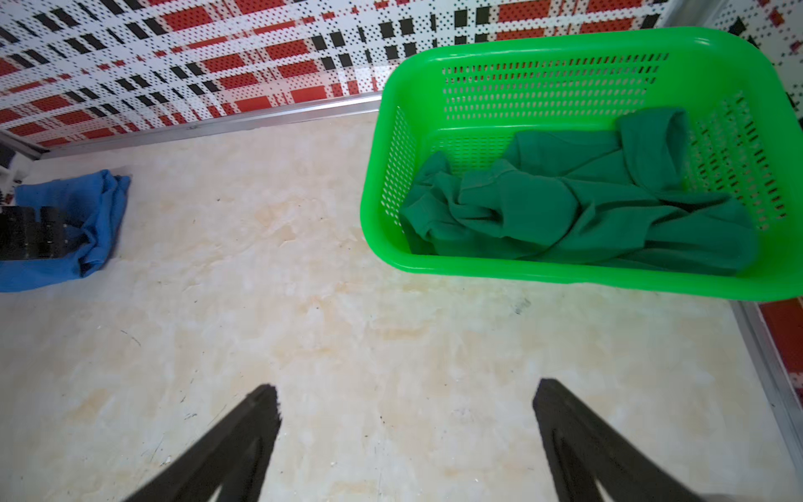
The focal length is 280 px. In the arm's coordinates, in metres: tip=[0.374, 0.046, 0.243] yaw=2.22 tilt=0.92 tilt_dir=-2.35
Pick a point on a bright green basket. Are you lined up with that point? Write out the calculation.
Bright green basket: pixel (521, 269)
Where the gripper would land if lowered vertically: (440, 394)
Offset right in the picture ≈ 0.077 m
Offset up in the picture ≈ 0.088 m
Picture right, in the arm's axes = (cos(yaw), sin(yaw)) = (cos(2.22), sin(2.22)) = (-0.605, 0.797)
Picture up, in the arm's axes = (-sin(yaw), cos(yaw)) = (-0.797, -0.605)
Move = offset right · picture right + offset up · picture up = 0.077 · (-0.605, 0.797) + 0.088 · (-0.797, -0.605) = (-0.117, 0.008) m
Target = tip + move = (0.374, 0.046) + (-0.117, 0.008) = (0.257, 0.054) m
Length of the move = √((-0.117)² + 0.008²) = 0.117 m
Lined up (within 0.02 m)? 0.117 ≥ 0.02, so no
